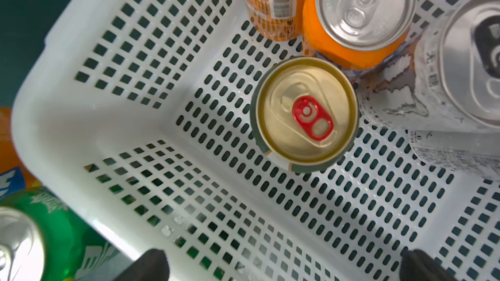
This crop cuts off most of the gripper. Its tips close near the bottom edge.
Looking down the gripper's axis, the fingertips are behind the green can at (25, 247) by three centimetres.
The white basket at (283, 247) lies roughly thirteen centimetres from the fingertips.
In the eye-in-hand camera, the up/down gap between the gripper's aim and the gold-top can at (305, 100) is four centimetres up.
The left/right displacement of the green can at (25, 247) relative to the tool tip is fourteen centimetres left.
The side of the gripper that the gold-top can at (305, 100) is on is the right.
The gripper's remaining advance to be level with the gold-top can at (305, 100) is six centimetres.
